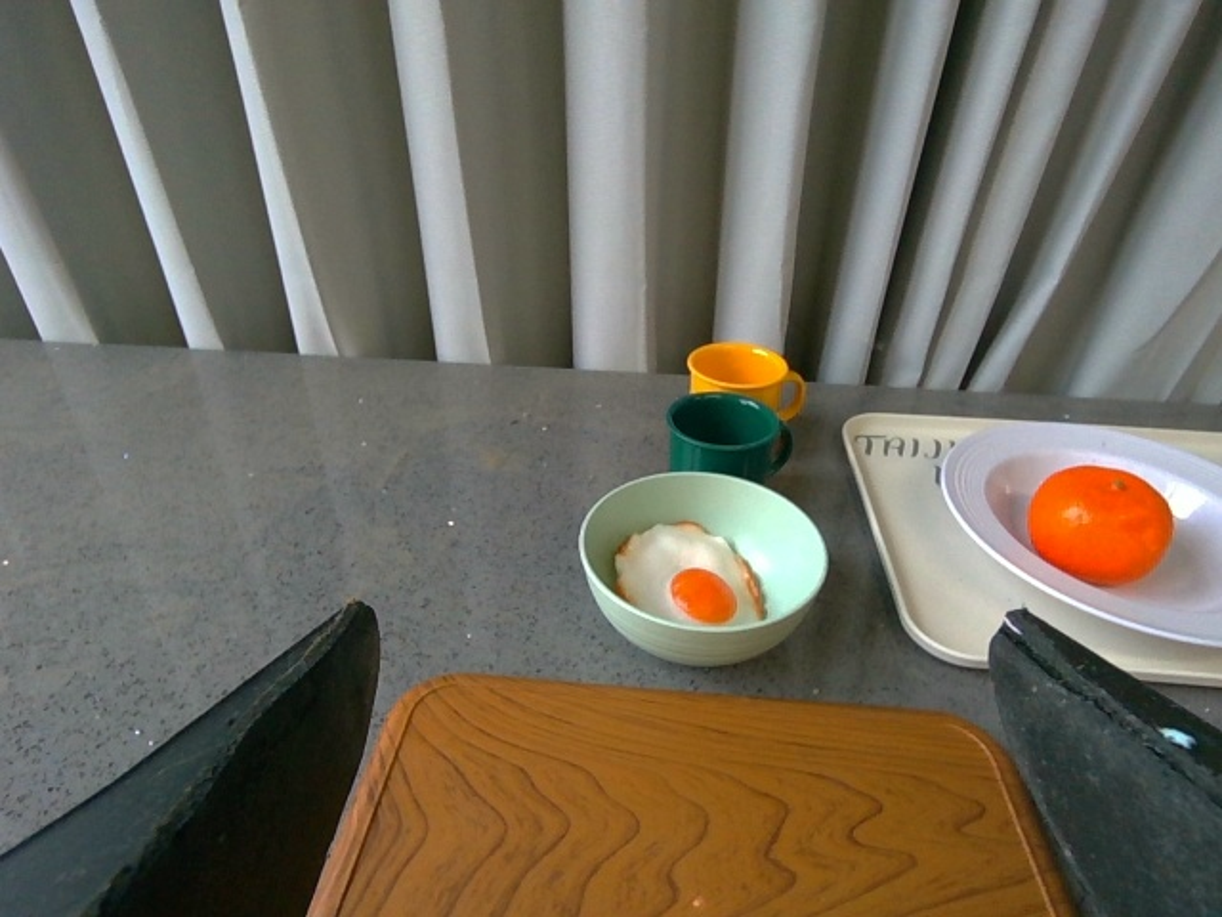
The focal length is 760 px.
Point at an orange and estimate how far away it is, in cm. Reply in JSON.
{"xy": [1100, 524], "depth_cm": 42.1}
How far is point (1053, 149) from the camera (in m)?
0.551
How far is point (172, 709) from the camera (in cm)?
37.0
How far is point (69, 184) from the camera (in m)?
0.666
